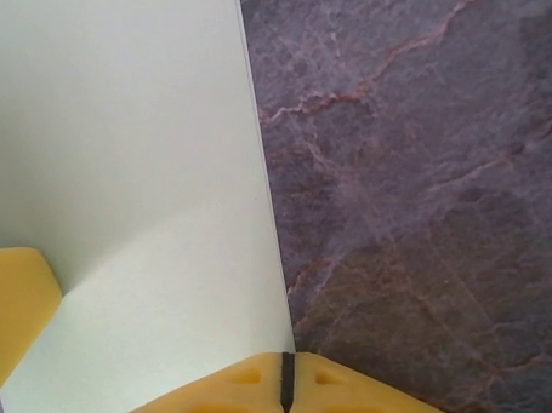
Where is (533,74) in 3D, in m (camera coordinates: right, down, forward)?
(0.033, -0.017, 0.059)

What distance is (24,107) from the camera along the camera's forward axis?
0.124 m

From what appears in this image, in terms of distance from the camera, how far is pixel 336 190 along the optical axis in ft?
0.262

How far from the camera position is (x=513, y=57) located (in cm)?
6.0

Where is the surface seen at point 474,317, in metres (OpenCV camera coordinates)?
(0.031, 0.017, 0.072)

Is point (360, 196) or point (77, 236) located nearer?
point (360, 196)

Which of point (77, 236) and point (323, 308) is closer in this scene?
point (323, 308)

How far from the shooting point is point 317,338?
90 millimetres

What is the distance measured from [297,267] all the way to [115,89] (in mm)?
55

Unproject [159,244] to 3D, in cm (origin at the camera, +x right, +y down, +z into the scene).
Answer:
(-2.5, 0.8, 10.5)

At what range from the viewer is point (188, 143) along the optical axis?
0.095 meters

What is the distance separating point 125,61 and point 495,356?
0.290 feet

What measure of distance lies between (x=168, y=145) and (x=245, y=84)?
0.075 ft

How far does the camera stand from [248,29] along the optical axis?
0.270 ft

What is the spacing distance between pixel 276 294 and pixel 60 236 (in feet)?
0.218

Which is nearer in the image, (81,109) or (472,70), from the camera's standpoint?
(472,70)

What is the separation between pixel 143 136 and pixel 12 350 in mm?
51

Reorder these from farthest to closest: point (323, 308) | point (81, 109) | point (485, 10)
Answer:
point (81, 109), point (323, 308), point (485, 10)

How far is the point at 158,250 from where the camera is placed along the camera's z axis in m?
0.106

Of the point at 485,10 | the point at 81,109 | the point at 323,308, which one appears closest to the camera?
the point at 485,10

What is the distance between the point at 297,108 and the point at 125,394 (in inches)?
3.52

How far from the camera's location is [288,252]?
0.089 m

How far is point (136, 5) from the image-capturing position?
94mm
